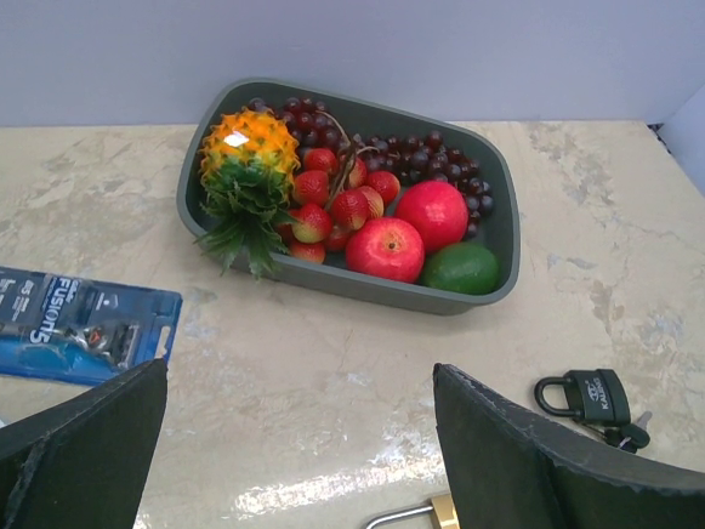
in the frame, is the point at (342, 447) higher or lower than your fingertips lower
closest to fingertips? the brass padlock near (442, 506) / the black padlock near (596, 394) brass padlock
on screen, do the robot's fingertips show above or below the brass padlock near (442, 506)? above
